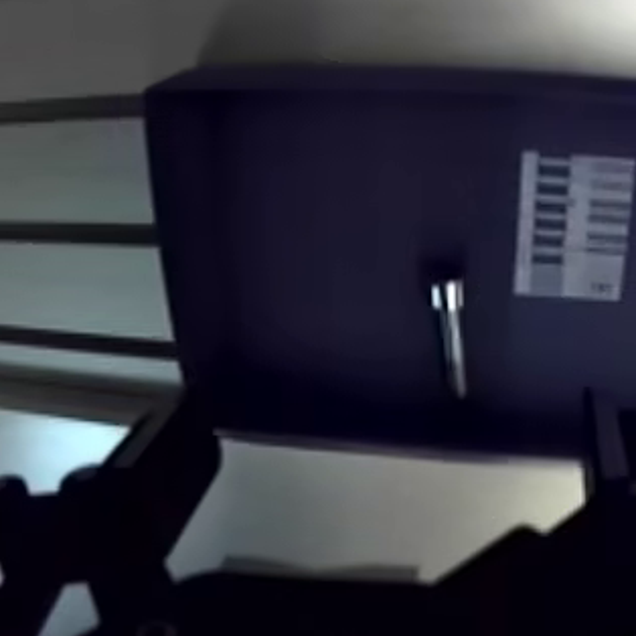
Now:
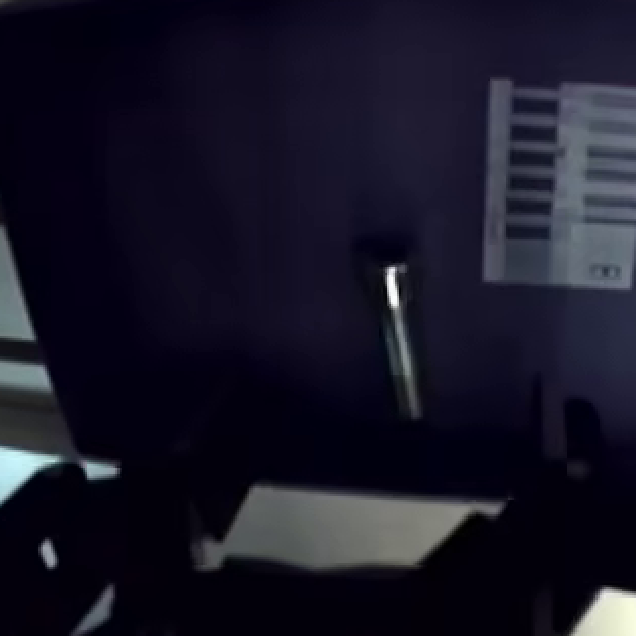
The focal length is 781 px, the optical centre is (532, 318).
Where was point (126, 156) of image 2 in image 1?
[249, 197]
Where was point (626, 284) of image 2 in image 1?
[617, 297]
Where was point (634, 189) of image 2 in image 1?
[622, 229]
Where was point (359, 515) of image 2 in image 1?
[411, 477]
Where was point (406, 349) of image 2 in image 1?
[457, 343]
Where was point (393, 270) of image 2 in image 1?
[453, 284]
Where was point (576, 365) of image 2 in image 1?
[580, 357]
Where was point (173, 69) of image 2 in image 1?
[291, 135]
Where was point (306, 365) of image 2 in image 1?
[379, 357]
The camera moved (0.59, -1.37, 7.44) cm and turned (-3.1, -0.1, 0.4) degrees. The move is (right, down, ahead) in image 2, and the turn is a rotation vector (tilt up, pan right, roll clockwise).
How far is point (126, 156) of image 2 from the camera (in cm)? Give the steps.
Same point in image 1: (249, 197)
Lens distortion: too large to triangulate
Depth by eye: about 17.4 cm
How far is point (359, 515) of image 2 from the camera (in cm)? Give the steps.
Same point in image 1: (411, 477)
Lens distortion: too large to triangulate
Depth by eye: about 22.7 cm
